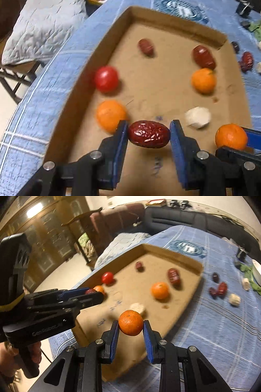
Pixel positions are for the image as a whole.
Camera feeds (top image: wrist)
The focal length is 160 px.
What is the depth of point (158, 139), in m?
0.11
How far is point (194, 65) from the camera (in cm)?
25.4
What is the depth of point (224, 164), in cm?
7.1
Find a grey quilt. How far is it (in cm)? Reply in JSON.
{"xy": [44, 21], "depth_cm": 51.4}
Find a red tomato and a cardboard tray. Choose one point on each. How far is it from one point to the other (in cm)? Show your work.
Red tomato: pixel (106, 79), depth ~ 17.4 cm
Cardboard tray: pixel (178, 25), depth ~ 28.6 cm
Gap across the image ~ 14.8 cm
Depth gap = 28.6 - 17.4 = 11.2 cm
Distance = sqrt(gap across the image**2 + depth gap**2) = sqrt(14.8**2 + 11.2**2) = 18.6 cm
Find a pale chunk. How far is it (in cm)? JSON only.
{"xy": [198, 118], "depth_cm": 17.4}
